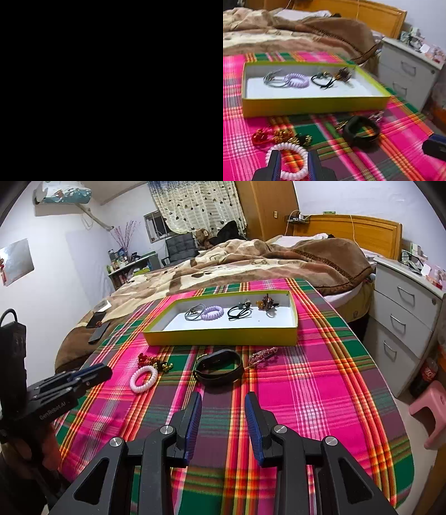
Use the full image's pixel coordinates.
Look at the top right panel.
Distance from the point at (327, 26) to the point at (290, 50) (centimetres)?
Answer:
~45.2 centimetres
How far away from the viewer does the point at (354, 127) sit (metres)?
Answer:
~0.260 metres
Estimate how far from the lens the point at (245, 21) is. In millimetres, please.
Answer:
~1101 millimetres
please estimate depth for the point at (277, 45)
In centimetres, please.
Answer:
~75.8 centimetres
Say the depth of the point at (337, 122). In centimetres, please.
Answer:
~27.0 centimetres
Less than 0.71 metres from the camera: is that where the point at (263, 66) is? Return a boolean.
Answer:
true
